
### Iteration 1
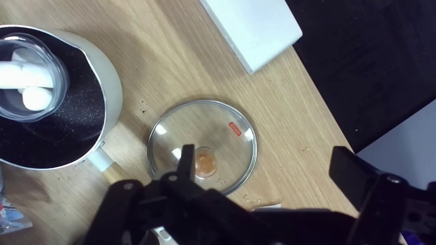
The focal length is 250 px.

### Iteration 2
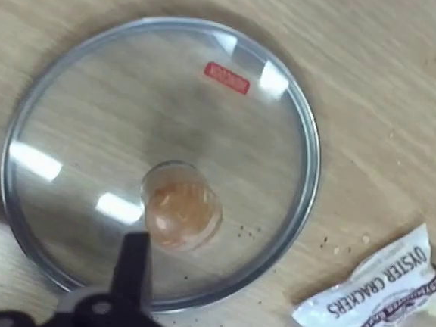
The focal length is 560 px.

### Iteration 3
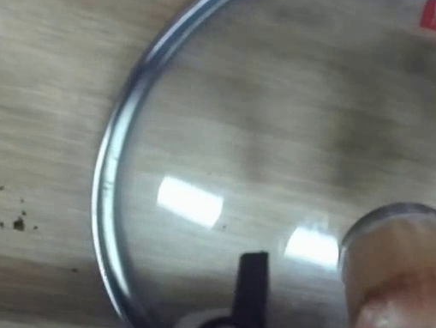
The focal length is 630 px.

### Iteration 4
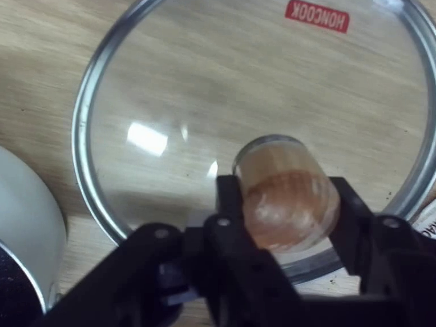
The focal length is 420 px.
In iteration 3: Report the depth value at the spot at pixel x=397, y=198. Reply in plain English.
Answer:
Depth: 7.4 inches.
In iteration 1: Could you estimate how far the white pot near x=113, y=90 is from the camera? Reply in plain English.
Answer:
That's 12.1 inches.
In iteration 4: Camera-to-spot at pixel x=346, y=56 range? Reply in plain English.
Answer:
Maybe 10.6 inches.
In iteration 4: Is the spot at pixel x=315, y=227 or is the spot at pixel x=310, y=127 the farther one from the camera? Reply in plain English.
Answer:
It's the spot at pixel x=310, y=127.
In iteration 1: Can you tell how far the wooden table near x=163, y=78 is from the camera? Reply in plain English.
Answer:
Estimated at 14.1 inches.
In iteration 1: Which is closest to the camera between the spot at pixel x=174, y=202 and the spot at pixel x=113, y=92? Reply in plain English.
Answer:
It looks like the spot at pixel x=174, y=202 is nearer.
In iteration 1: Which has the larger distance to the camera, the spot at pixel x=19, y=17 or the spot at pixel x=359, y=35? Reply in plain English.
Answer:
The spot at pixel x=359, y=35 is more distant.
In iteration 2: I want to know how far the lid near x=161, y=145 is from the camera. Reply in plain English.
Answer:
I'd estimate 11.8 inches.
